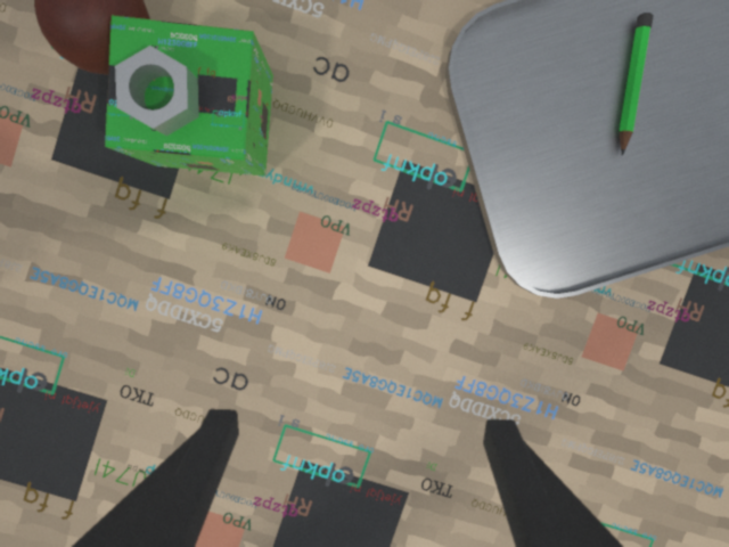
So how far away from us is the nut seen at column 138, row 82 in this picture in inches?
Maybe 8.9 inches.
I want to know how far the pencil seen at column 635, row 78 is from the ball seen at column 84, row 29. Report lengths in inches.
approx 12.5 inches
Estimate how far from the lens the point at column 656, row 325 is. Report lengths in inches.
Roughly 12.7 inches.
